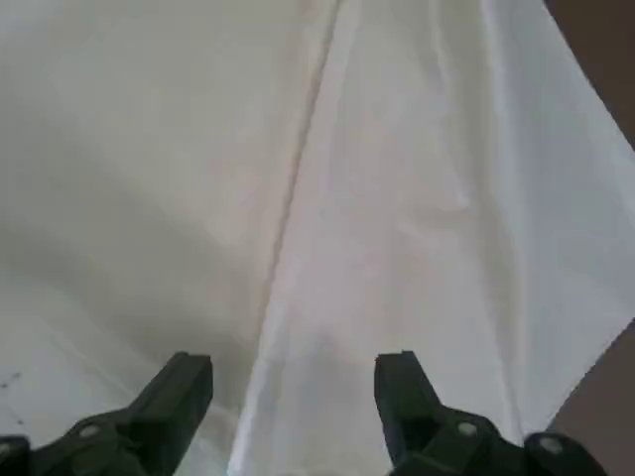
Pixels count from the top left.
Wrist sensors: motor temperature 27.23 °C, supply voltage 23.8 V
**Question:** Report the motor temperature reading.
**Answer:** 27.23 °C

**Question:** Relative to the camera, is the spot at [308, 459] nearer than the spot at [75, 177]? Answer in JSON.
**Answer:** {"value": false}

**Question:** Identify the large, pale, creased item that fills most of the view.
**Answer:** It is a piece of white or cream cloth.

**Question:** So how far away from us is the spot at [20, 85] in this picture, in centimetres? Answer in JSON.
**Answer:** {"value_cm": 18.5}

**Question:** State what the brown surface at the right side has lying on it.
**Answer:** A pale cloth.

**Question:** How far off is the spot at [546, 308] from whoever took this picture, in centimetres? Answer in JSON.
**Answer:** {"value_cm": 28.6}

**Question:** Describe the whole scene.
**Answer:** A white or cream cloth with folds and creases is spread over a brown surface, which shows at the right side. Two black gripper fingers reach in from the bottom of the view. A few small dark marks are visible at the lower left.

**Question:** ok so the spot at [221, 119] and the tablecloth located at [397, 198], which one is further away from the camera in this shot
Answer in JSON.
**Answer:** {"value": "tablecloth located at [397, 198]"}

